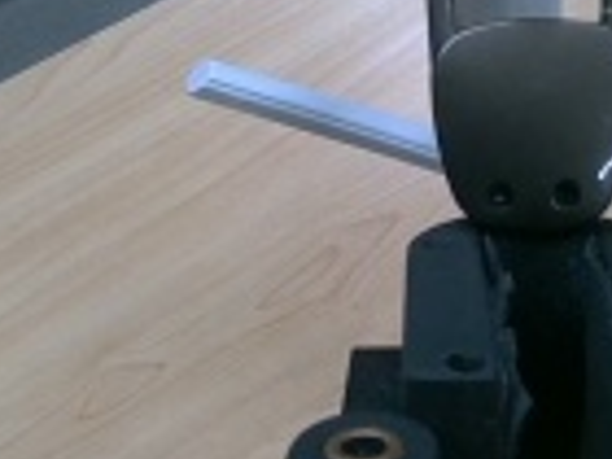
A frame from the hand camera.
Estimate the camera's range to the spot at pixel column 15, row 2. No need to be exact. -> approx. 1.64m
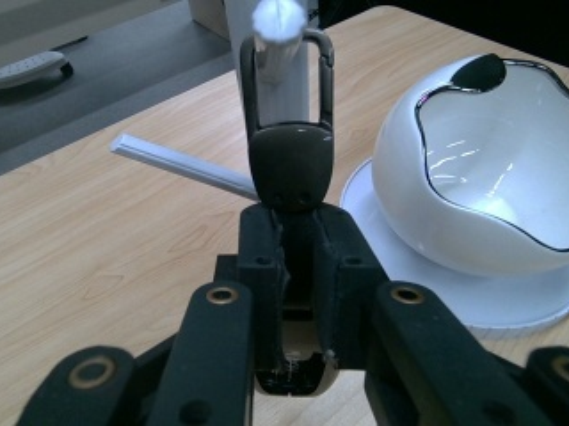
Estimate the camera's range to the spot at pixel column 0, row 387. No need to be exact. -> approx. 0.23m
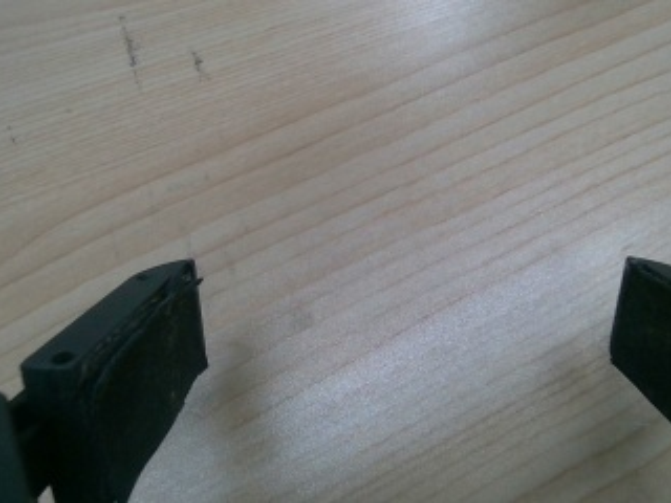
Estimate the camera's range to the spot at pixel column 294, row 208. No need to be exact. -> approx. 0.13m
